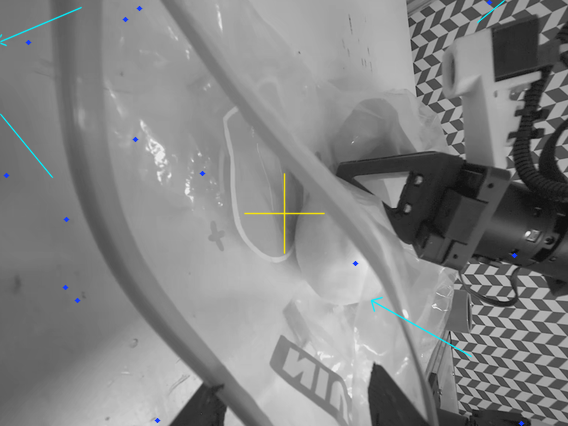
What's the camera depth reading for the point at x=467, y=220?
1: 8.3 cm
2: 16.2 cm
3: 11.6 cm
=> 2
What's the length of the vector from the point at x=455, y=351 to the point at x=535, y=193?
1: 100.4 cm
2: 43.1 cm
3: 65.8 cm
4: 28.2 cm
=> 3
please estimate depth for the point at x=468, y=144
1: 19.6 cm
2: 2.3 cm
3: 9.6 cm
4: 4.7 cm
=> 1
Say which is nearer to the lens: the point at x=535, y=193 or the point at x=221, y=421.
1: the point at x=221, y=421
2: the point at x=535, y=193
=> 1
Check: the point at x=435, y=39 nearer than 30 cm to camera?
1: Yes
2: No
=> 2
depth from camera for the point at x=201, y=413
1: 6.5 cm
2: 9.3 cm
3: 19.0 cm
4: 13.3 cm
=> 1
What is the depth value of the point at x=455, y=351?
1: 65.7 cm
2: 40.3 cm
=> 1
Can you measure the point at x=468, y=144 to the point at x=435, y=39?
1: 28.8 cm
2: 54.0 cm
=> 2
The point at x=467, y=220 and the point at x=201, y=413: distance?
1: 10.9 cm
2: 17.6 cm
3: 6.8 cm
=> 2
